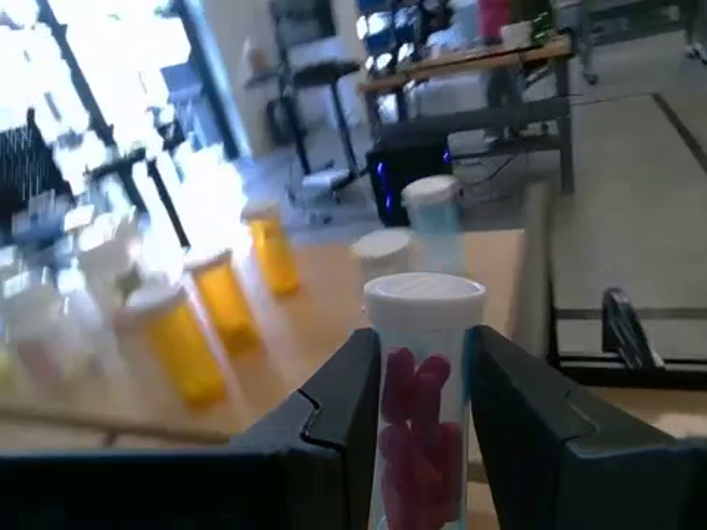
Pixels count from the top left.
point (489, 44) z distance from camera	282 centimeters
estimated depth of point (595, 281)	194 centimeters
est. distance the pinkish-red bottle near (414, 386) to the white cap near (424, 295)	2 centimeters
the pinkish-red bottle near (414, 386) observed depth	10 centimeters
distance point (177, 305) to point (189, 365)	3 centimeters
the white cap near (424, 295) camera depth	10 centimeters
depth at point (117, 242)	33 centimeters
